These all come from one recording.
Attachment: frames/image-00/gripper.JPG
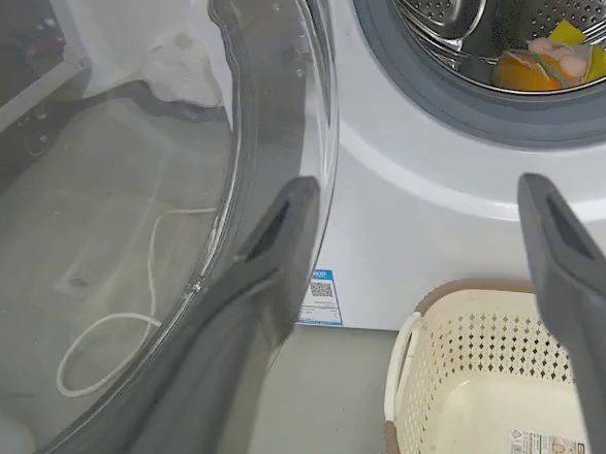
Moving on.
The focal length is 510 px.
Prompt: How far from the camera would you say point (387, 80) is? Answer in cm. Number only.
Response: 44.5

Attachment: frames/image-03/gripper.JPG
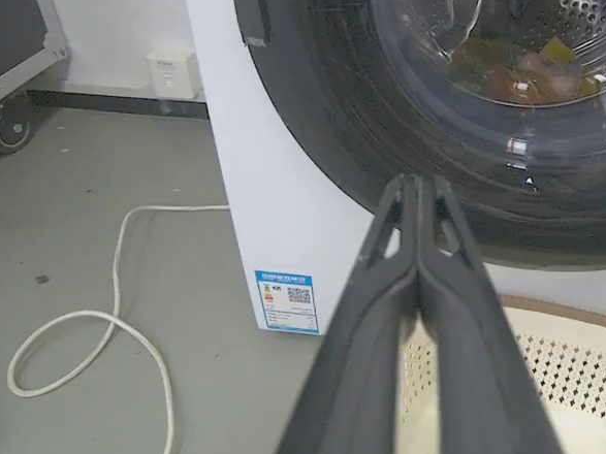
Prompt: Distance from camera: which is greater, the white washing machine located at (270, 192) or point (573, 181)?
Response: white washing machine located at (270, 192)

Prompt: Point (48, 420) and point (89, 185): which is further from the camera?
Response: point (89, 185)

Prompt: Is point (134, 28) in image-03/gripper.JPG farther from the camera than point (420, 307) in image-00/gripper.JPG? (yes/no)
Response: Yes.

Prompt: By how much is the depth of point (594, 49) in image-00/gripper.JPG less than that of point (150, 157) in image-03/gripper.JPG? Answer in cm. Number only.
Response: 51.9

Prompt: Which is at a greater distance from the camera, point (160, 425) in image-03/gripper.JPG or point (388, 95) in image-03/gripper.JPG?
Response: point (160, 425) in image-03/gripper.JPG

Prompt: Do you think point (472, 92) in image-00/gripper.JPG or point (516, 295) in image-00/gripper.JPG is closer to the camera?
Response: point (472, 92) in image-00/gripper.JPG

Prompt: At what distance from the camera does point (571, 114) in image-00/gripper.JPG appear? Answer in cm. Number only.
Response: 42.8

